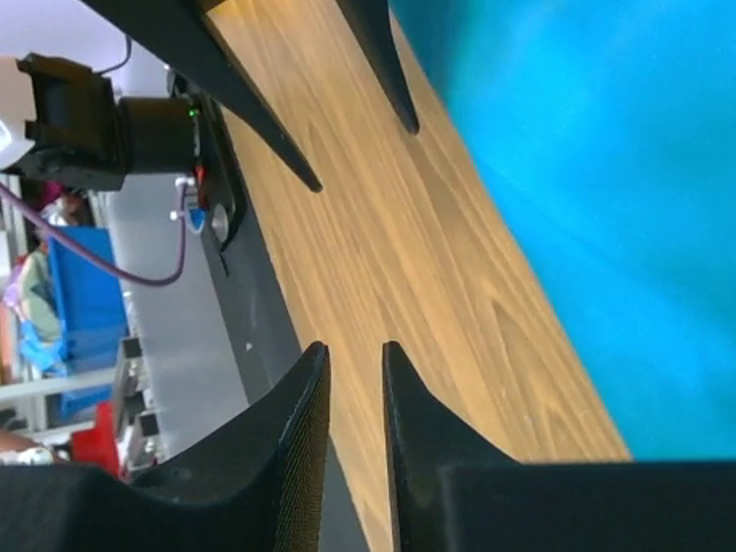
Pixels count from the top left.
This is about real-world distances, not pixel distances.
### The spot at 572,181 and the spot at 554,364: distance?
6.4 cm

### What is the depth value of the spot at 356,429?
35.9 cm

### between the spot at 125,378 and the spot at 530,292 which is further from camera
the spot at 125,378

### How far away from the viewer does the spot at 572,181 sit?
20.2 cm

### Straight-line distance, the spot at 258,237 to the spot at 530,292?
27.0 cm

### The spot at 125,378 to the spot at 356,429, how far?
67.1 cm

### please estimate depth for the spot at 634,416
19.3 cm

